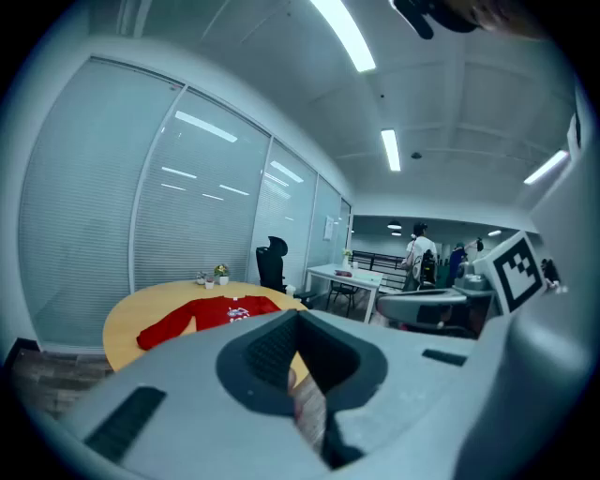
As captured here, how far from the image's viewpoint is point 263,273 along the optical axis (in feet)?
4.567

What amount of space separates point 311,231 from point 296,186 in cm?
79.1

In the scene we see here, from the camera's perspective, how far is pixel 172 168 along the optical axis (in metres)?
0.817

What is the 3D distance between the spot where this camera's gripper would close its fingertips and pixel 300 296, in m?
1.253

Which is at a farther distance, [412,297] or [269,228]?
[269,228]

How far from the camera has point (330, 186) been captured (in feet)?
9.045

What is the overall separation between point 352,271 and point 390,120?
8.876 ft

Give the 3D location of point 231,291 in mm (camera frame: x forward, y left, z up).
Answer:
(866, 445, -345)

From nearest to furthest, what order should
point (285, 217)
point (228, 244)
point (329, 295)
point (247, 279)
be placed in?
point (228, 244)
point (247, 279)
point (285, 217)
point (329, 295)

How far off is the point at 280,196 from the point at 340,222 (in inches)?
81.30

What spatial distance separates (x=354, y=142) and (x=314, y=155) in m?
1.286

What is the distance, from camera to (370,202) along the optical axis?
3.617m

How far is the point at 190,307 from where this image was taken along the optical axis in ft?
1.672

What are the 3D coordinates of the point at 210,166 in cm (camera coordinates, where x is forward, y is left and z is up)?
(105.2, 76.9, 65.1)

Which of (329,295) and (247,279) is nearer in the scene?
(247,279)

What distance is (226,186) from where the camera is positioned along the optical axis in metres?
1.201

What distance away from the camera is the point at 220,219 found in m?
1.205

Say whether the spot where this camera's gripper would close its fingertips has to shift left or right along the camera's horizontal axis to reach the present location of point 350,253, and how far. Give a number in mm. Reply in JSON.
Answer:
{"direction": "right", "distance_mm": 907}

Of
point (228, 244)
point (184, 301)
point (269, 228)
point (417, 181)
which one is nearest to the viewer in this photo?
point (184, 301)

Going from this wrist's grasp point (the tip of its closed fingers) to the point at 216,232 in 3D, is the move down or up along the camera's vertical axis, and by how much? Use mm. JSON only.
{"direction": "up", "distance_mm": 124}

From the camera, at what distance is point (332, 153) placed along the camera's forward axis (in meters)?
2.695

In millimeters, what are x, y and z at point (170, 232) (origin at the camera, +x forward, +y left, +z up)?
(880, 992, 61)

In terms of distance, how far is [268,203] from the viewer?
1.607 meters

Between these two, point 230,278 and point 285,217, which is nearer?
point 230,278

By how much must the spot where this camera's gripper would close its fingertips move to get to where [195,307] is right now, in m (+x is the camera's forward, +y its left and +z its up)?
(0.425, 0.480, -0.259)

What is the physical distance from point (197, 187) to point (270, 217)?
85.4 centimetres

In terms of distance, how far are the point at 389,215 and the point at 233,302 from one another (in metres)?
3.942
